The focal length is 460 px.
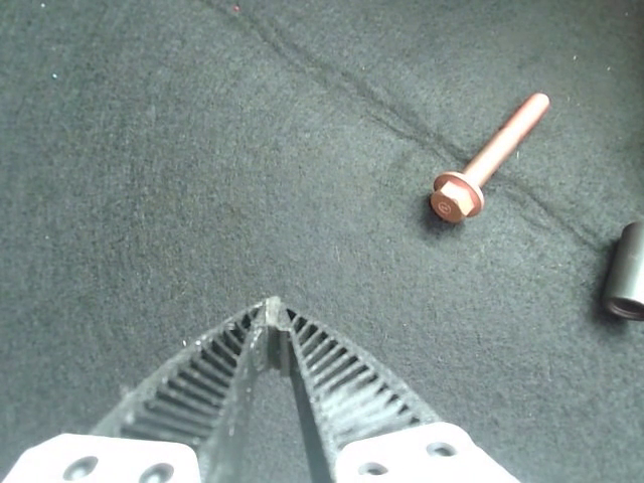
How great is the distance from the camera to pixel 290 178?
0.554 feet

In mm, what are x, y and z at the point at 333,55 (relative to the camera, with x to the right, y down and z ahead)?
(8, -73, 188)

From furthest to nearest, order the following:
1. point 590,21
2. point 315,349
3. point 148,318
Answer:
point 590,21
point 148,318
point 315,349

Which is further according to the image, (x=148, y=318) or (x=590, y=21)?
(x=590, y=21)

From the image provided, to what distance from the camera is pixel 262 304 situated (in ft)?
0.40

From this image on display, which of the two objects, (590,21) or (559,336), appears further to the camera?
(590,21)

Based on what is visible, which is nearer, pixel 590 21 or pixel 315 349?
pixel 315 349

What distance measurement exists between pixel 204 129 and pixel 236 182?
0.082ft

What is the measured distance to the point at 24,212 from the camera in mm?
157

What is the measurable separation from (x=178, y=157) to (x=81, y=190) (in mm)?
35

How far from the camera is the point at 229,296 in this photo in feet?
0.50

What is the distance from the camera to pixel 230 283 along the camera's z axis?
155 millimetres

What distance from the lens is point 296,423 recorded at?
0.14m

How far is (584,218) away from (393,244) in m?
0.07

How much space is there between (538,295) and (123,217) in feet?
0.49

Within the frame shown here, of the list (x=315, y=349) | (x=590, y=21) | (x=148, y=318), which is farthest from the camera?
(x=590, y=21)

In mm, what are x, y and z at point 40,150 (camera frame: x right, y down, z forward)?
(-97, -30, 164)

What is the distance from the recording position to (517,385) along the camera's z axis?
0.500 feet

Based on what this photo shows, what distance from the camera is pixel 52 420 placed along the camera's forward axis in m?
0.14

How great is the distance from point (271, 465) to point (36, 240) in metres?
0.11

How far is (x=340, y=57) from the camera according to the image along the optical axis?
0.617 ft

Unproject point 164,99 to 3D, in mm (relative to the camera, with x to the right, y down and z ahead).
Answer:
(-57, -52, 175)

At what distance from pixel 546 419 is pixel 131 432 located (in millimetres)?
132
